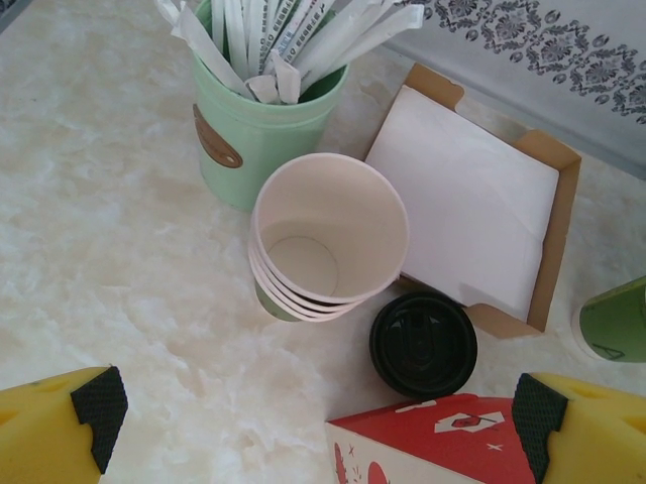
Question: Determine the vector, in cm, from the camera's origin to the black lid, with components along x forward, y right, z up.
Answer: (35.1, 9.4, -8.0)

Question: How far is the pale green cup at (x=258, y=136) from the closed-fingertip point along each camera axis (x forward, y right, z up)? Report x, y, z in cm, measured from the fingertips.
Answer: (16.9, -3.9, 10.6)

